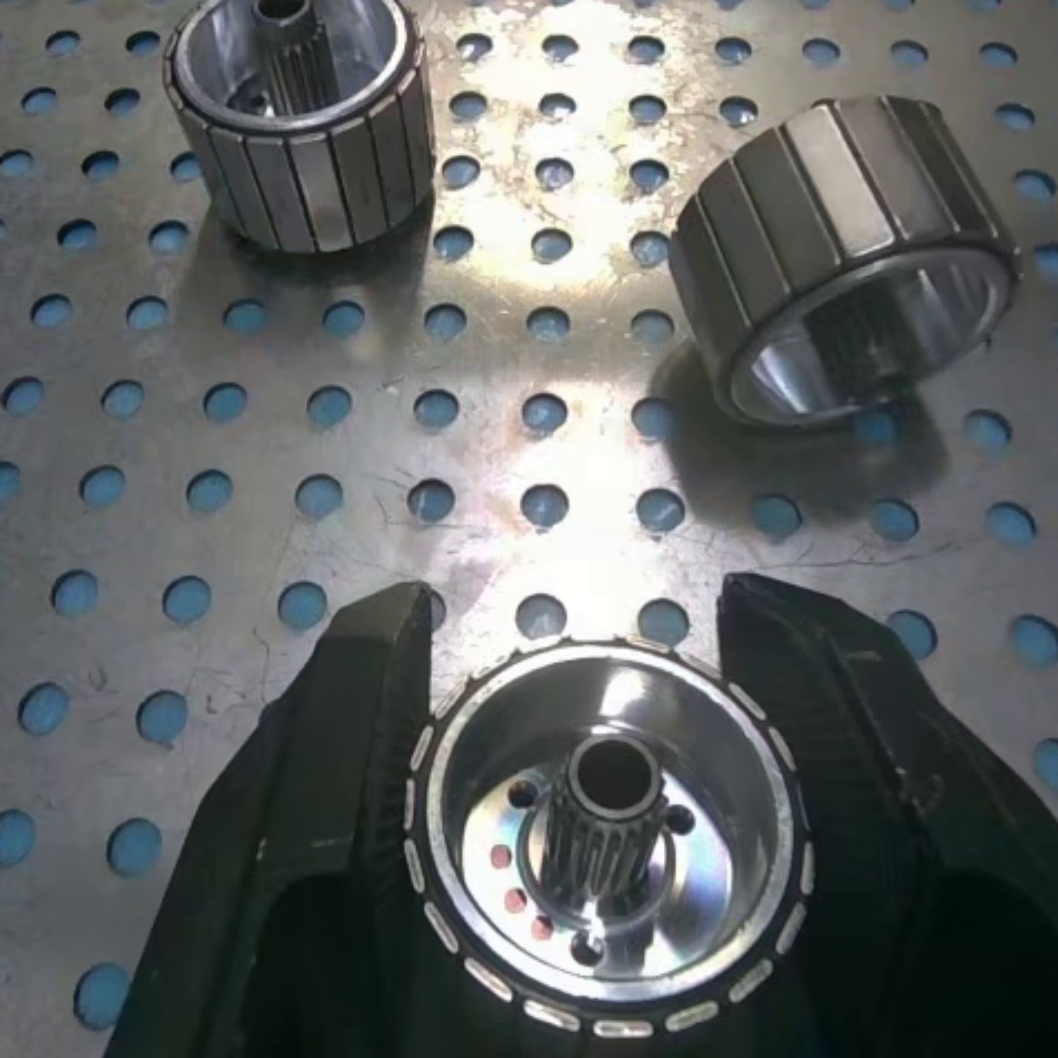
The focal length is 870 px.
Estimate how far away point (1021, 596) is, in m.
0.114
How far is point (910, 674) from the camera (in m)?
0.082
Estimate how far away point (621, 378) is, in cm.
13.3
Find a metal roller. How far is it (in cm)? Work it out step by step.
Pixel: (296, 90)
Endpoints: (181, 122), (430, 122)
Size in the image = 430 - 181 = 249 px
Actual size ≈ 3.7 cm
Distance = focal length · actual size / size in the image = 870 · 3.7 / 249 = 12.9 cm
